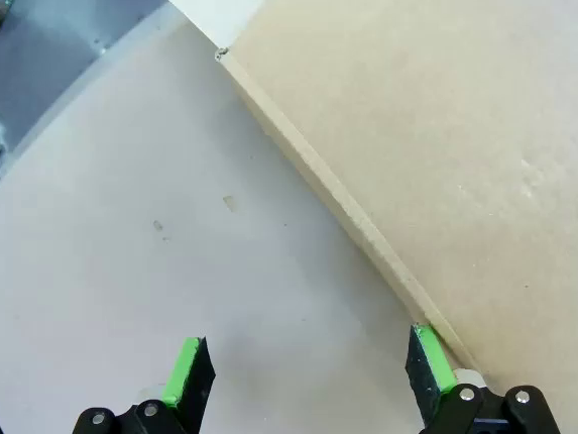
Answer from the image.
Q: What depth does the camera see point (482, 6) at? Report lengths in m. Number only.
A: 0.097
Q: Let me know the depth of point (310, 430). Report lengths in m. Number only.
A: 0.225
Q: Now determine: point (36, 400) or point (274, 103), which is farther from the camera?
A: point (36, 400)
